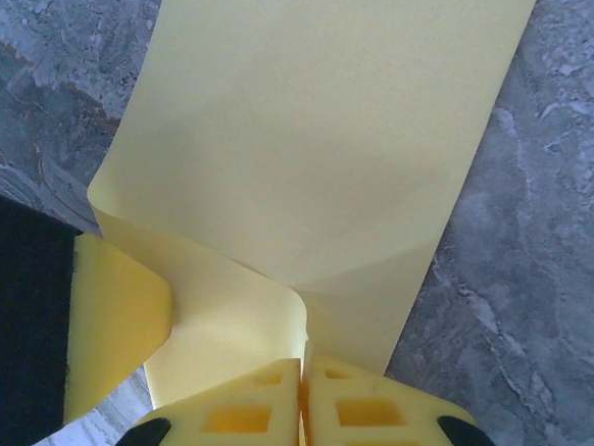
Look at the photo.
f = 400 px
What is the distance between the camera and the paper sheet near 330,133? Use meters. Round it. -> 0.10 m
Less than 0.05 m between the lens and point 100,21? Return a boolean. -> false
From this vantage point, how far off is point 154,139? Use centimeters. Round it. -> 12 cm
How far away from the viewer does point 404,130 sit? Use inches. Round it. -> 4 in
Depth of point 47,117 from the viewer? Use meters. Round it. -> 0.14 m
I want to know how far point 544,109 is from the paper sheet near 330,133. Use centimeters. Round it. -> 5 cm
